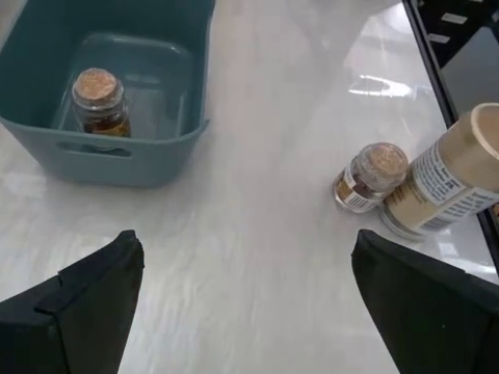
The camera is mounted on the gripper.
Facing the lens head-on, would the tan-lidded jar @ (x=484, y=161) be off to your left or right?
Answer:
Left
Which border of the image, right or left, is nearer to the tan-lidded jar?
Answer:
Right
